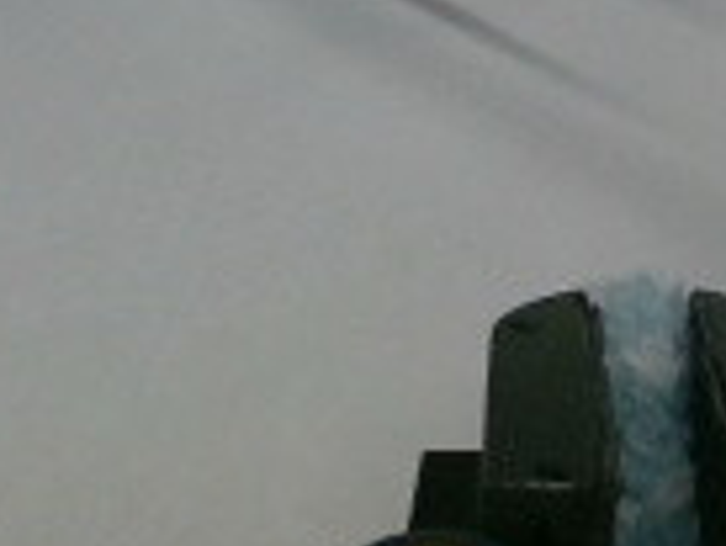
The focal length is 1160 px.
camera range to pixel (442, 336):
15 centimeters
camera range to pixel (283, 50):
19 centimeters
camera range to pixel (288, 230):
17 centimeters
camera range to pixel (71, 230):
18 centimeters
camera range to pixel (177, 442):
15 centimeters
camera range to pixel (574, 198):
16 centimeters
